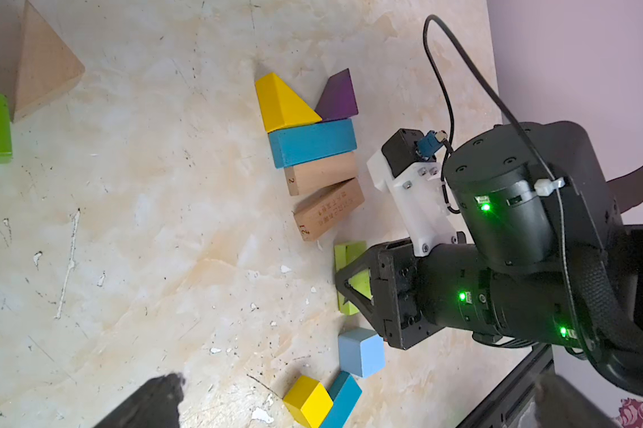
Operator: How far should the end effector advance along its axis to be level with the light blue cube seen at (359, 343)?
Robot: Around 0.179 m
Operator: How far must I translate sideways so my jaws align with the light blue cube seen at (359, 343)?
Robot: Right: 0.009 m
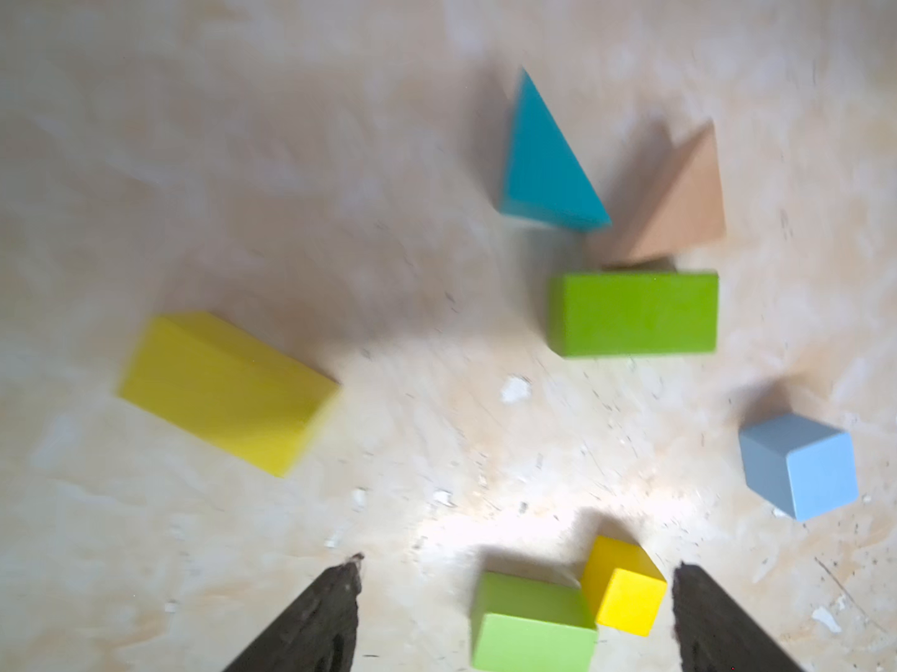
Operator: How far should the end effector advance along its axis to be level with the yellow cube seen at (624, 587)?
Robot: Around 0.051 m
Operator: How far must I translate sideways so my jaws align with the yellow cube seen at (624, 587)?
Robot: Right: 0.049 m
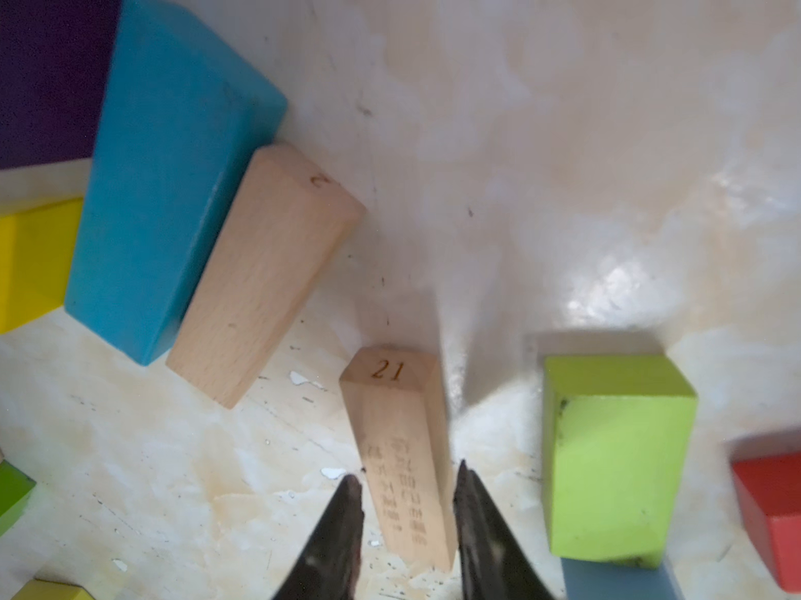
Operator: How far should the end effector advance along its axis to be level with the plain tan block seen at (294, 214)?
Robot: Around 0.016 m
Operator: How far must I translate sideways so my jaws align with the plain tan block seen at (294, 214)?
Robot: Left: 0.027 m
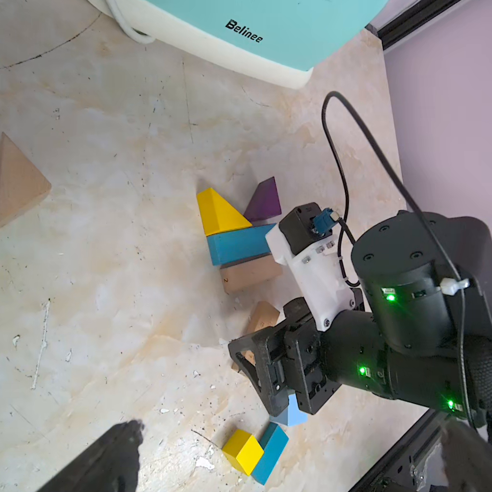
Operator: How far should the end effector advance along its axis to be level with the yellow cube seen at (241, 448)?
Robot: Around 0.135 m
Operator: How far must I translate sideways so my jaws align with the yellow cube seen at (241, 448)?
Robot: Left: 0.041 m
